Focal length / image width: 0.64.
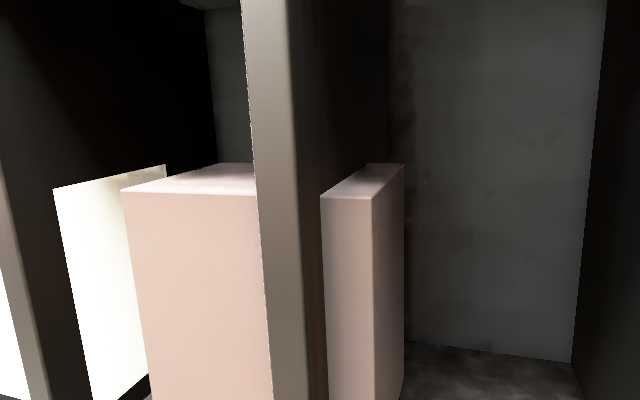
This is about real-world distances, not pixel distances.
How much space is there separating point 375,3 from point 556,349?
48.8cm

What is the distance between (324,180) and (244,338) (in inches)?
6.00

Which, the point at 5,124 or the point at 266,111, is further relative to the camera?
the point at 5,124

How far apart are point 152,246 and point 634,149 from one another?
420 millimetres

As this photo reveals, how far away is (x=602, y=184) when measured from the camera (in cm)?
43.6

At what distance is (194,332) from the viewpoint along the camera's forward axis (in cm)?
36.6

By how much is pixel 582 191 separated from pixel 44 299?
58.3 centimetres

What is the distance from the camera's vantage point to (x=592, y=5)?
1.481 feet

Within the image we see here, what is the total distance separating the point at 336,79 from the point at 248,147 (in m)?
0.325

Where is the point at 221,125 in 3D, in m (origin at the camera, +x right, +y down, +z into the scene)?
(-0.150, -0.113, 0.634)

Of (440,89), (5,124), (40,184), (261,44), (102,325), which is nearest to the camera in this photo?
(261,44)

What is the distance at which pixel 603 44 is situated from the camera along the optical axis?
448mm

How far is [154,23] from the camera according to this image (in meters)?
0.503

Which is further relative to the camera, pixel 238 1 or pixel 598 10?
pixel 238 1

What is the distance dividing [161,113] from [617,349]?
0.545 meters

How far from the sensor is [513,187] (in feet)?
1.703

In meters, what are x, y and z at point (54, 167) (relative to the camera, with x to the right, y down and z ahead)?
(-0.246, -0.030, 0.387)

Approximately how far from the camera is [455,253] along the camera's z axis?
562mm

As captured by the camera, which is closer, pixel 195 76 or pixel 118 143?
pixel 118 143

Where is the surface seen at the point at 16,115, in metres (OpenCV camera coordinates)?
(-0.257, -0.071, 0.353)

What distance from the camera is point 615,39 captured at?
1.351ft

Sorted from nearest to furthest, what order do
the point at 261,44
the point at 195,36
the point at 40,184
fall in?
the point at 261,44 → the point at 40,184 → the point at 195,36

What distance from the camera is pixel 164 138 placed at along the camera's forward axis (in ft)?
1.727
